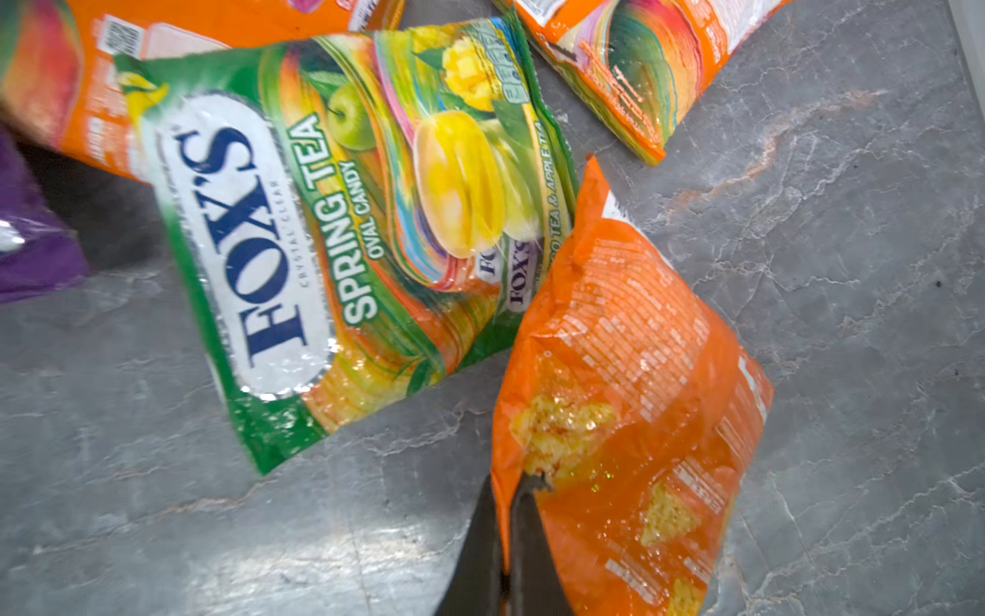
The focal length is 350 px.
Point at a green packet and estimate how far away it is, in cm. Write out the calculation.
Location: (364, 174)
Endpoints: (180, 268), (565, 142)
Apparent size = sqrt((565 - 180)**2 + (268 - 142)**2) = 405 px
Real size ~ 14.7 cm
Distance from the camera = focal length * real size / apparent size = 350 * 14.7 / 405 = 12.7 cm
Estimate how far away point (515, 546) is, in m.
0.072
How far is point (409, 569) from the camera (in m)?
0.139
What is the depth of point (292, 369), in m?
0.112
